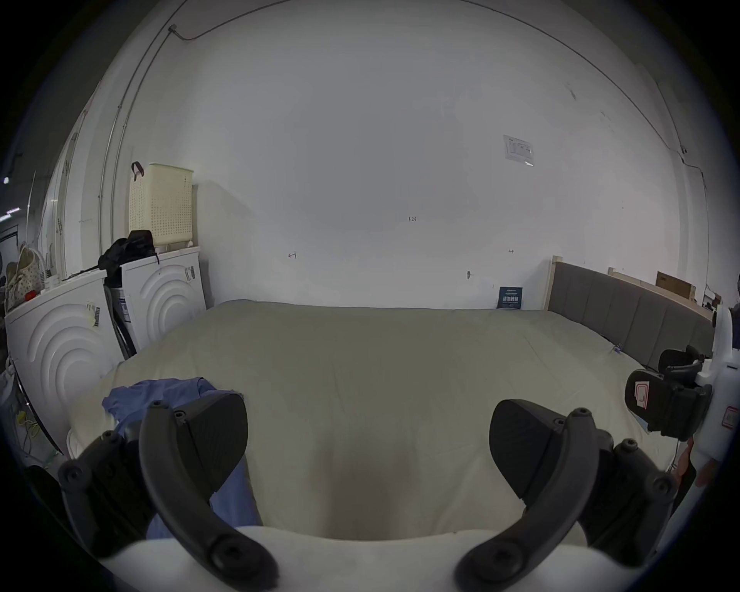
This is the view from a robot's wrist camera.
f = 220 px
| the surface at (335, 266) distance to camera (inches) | 44.9 |
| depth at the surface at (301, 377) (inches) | 21.3 |
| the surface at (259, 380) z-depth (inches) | 20.0 |
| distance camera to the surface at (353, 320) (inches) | 37.3 |
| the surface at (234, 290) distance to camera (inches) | 47.0 |
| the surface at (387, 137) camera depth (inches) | 36.9 |
